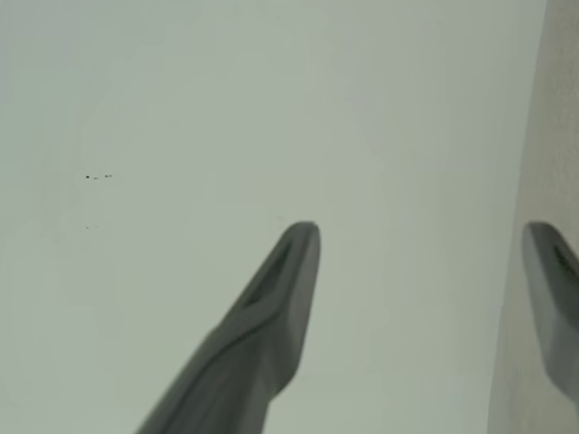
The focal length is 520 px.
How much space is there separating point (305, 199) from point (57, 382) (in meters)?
0.562

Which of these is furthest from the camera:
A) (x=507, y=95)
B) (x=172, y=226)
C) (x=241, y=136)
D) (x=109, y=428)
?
(x=109, y=428)

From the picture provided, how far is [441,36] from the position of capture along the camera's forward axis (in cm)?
54.1

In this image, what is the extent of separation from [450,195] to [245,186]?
0.265 metres

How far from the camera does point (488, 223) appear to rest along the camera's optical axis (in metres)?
0.671

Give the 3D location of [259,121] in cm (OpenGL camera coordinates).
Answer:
(-3.3, 11.3, -63.3)

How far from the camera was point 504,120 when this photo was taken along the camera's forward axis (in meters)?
0.584

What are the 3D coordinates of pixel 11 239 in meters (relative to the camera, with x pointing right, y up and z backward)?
(-0.360, -0.029, -0.779)

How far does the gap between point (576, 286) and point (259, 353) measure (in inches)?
2.09

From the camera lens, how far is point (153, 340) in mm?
866

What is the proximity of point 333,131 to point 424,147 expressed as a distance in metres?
0.113

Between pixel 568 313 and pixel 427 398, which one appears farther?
pixel 427 398

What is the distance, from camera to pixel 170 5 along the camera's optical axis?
22.52 inches

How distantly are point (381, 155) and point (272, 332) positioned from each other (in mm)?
570

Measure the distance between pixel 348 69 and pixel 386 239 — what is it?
0.246 m

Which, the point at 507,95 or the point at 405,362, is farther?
the point at 405,362

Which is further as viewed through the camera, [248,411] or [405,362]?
[405,362]

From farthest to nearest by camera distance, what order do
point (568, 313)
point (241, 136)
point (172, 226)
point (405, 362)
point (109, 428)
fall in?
point (109, 428) → point (405, 362) → point (172, 226) → point (241, 136) → point (568, 313)

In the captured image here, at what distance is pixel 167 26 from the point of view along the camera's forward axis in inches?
23.06

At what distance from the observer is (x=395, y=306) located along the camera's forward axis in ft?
2.544

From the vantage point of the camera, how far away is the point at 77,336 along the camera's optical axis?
0.877 metres

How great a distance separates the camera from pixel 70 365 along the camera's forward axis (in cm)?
92.2

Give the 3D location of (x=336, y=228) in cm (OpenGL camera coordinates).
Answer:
(6.4, -1.5, -70.8)
